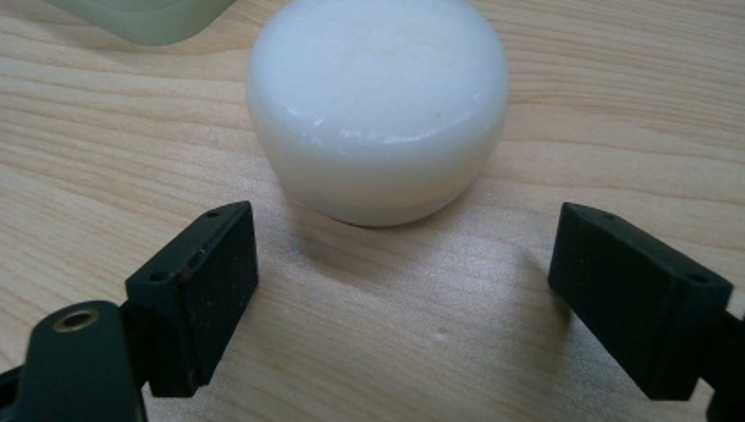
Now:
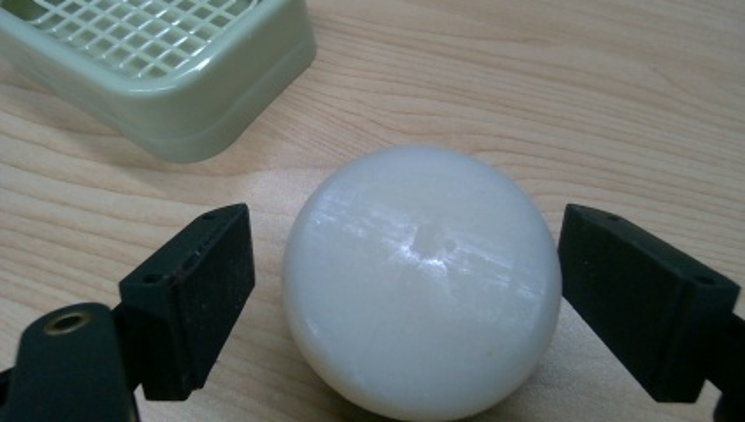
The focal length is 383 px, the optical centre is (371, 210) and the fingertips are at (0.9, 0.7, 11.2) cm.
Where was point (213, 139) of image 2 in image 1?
[184, 18]
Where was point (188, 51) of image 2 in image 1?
out of view
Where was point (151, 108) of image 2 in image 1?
out of view
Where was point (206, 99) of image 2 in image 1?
out of view
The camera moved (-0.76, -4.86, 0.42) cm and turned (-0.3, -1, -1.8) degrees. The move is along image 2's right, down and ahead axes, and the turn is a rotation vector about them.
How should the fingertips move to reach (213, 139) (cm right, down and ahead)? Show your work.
Match in image 1: (184, 18)
Lens distortion: small
Without the rotation = (184, 18) rotated by (0.3, 1, 1.8) degrees = (198, 11)
Shift in y = 11 - 139 = -128 px
Pixels from centre = 11 - 210 = -199 px
Depth = (focal length × move down - pixels from centre × move ahead) / shift = (383 × (-4.86) - (-199) × 0.42) / (-128) = (-1861.38 - (-83.58)) / (-128) = -1777.8 / (-128) = 13.9 cm
Right of the camera = (x - centre x) × depth / focal length = (213 - 371) × 13.9 / 383 = -5.7 cm
Down from the camera = (y - centre y) × depth / focal length = (139 - 210) × 13.9 / 383 = -2.6 cm
Offset = (right, down, depth) - fingertips = (-5.7, -2.6, 13.9) - (0.9, 0.7, 11.2) = (-6.6, -3.3, 2.7) cm
Is that point where the fingertips would close? no
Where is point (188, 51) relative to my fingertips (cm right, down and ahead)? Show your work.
Match in image 1: out of view, so can't triangulate
Depth by eye ≈ 12.6 cm
Right of the camera = (x - centre x) × depth / focal length = (188 - 371) × 12.6 / 383 = -6.0 cm
Down from the camera = (y - centre y) × depth / focal length = (51 - 210) × 12.6 / 383 = -5.2 cm
Offset = (right, down, depth) - fingertips = (-6.0, -5.2, 12.6) - (0.9, 0.7, 11.2) = (-6.9, -5.9, 1.4) cm
Is that point where the fingertips would close? no
